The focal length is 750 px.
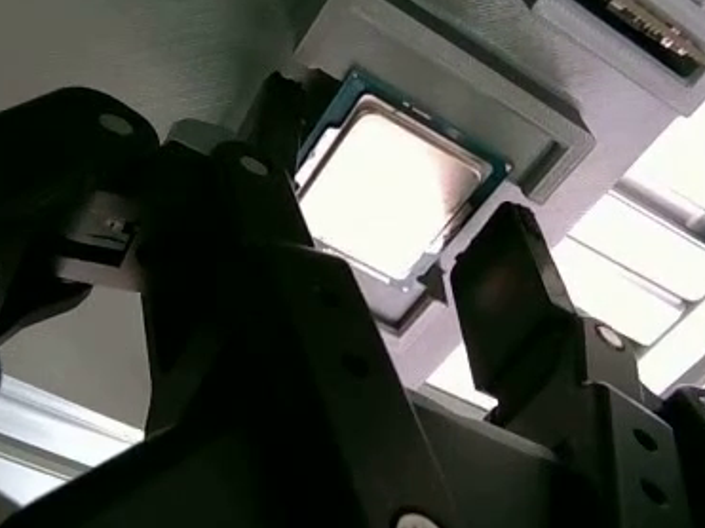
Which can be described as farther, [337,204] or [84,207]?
[337,204]

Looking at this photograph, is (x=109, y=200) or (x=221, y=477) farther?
(x=109, y=200)

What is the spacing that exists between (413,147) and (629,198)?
61 mm

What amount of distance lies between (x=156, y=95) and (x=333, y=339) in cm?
8.7

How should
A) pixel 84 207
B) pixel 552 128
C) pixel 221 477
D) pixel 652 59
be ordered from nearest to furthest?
pixel 221 477
pixel 84 207
pixel 652 59
pixel 552 128

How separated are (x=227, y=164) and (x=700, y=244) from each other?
12.4 cm

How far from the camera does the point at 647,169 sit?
0.553ft

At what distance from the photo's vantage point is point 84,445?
221 mm

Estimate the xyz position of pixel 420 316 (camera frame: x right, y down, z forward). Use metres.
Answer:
(0.015, 0.012, 0.170)

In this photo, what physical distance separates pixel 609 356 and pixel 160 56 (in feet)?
0.320

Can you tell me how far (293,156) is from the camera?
124 millimetres

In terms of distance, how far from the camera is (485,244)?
0.147 m

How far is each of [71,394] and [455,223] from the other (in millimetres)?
114

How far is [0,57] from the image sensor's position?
0.143 meters

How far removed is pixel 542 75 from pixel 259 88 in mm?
55

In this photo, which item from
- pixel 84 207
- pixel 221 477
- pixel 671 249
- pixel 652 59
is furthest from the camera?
pixel 671 249

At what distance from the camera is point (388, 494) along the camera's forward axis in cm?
6.7

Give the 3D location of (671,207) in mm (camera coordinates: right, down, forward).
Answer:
(74, -13, 176)

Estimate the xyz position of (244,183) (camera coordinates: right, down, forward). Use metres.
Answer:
(-0.015, -0.012, 0.107)

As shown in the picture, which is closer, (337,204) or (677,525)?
(677,525)

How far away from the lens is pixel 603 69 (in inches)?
5.66

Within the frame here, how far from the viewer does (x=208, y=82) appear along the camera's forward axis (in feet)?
0.481

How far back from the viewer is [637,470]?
8.8 centimetres
